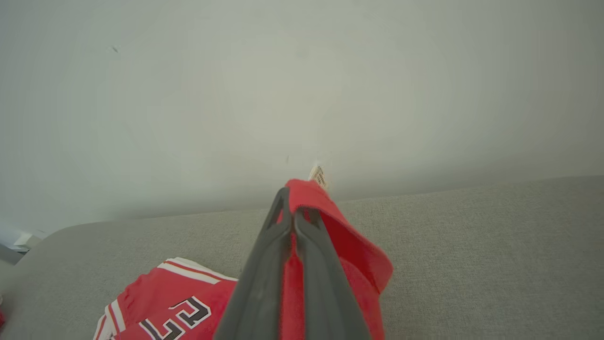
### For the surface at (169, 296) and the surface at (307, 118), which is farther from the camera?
surface at (307, 118)

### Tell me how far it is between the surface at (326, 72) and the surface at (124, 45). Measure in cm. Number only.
29.4

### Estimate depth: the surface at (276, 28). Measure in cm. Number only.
28.5

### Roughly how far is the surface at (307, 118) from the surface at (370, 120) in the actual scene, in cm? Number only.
9.6

